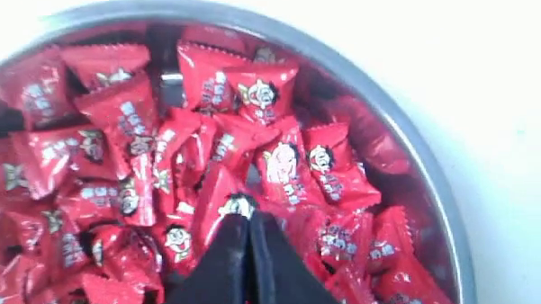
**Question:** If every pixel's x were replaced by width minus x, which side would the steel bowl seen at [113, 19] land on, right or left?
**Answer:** right

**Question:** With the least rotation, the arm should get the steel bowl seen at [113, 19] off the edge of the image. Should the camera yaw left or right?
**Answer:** right

